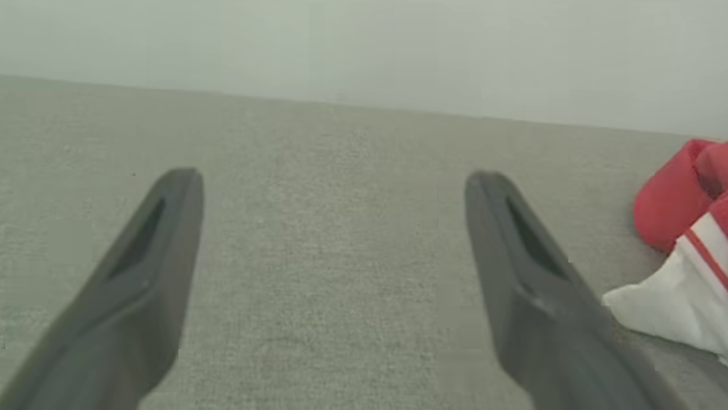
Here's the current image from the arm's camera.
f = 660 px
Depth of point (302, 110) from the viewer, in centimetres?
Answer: Around 45.2 cm.
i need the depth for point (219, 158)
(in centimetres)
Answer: Maybe 36.7 cm.
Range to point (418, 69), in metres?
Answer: About 0.663 m.
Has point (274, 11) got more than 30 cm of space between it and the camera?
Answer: Yes
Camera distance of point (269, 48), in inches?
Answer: Close to 24.5 in.
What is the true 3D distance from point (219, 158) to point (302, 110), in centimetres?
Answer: That's roughly 10.2 cm.
